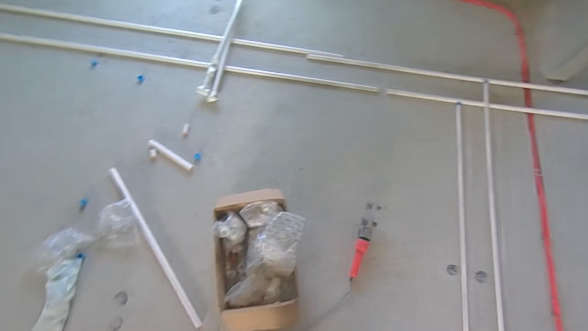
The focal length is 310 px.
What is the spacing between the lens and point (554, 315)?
51.37 inches

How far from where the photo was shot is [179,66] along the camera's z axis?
5.791 ft

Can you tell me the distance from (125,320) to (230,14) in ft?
5.715

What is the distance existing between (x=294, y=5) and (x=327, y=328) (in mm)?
1804

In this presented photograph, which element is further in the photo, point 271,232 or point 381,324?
point 381,324

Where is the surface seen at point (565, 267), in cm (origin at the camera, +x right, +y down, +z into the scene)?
(134.6, 50.4, 155.7)

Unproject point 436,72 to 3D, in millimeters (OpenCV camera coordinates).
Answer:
(822, -535, 1816)

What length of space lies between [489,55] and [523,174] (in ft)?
2.605

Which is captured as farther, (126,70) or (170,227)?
(126,70)

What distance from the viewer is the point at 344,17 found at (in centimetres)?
195.5

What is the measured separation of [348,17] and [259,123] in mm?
904

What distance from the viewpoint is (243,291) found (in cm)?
126.5

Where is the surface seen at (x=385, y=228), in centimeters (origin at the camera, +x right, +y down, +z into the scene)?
(43.3, 30.1, 149.0)

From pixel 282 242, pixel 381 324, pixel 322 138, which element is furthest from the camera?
pixel 322 138

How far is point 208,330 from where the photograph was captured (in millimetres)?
1312

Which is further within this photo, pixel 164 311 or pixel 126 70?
pixel 126 70

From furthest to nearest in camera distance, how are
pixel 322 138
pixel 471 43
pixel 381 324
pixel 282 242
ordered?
pixel 471 43
pixel 322 138
pixel 381 324
pixel 282 242

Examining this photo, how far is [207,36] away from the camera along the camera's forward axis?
1.838 metres

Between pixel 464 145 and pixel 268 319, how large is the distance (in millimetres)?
1287

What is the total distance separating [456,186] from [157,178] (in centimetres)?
147.7

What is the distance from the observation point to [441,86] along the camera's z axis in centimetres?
178.4

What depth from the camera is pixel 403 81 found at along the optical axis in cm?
178.7

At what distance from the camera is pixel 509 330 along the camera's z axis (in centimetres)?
129.4
